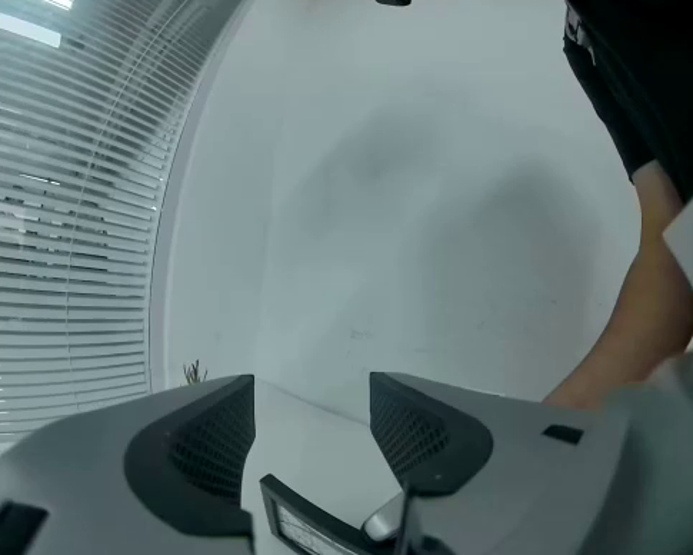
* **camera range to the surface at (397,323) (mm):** 457
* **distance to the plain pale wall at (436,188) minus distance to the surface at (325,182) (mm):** -111
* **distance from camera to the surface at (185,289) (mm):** 394
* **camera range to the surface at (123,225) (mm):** 270
